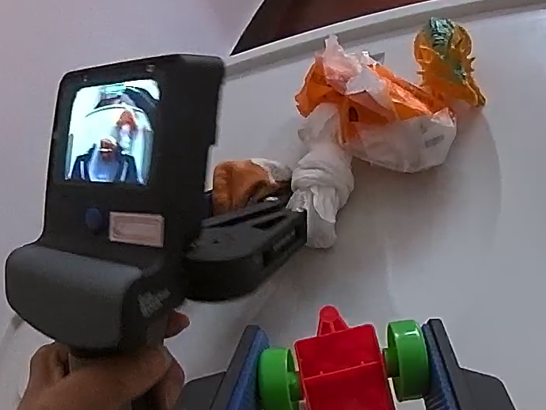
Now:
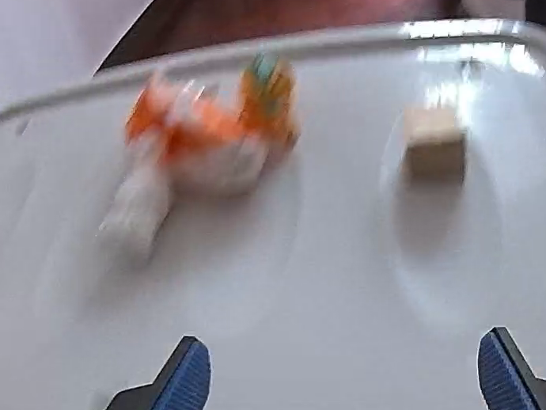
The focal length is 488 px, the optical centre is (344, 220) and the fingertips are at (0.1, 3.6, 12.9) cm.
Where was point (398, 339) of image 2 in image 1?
out of view
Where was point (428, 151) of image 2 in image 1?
out of view
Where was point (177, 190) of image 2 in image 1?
[356, 169]
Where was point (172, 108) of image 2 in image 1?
[351, 77]
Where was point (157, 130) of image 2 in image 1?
[335, 103]
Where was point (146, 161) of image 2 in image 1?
[324, 138]
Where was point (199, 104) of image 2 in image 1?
[378, 71]
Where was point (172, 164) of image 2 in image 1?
[352, 139]
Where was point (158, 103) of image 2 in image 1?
[334, 72]
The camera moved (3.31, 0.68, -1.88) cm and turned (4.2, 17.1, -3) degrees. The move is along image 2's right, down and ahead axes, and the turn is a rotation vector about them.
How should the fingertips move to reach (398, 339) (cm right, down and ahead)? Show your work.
Same point in image 1: out of view, so can't triangulate
Depth ≈ 22.5 cm
Right of the camera ≈ 2.5 cm
Down from the camera ≈ 5.7 cm
From the fingertips = (right, down, depth) - fingertips = (2.5, 5.7, 22.5) - (0.1, 3.6, 12.9) = (2.4, 2.1, 9.6) cm
Is that point where the fingertips would close? no
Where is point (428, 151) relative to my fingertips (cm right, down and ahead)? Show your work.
Same point in image 1: out of view, so can't triangulate
Depth ≈ 28.3 cm
Right of the camera ≈ 5.0 cm
Down from the camera ≈ -4.1 cm
From the fingertips = (right, down, depth) - fingertips = (5.0, -4.1, 28.3) - (0.1, 3.6, 12.9) = (4.9, -7.7, 15.4) cm
Is that point where the fingertips would close? no
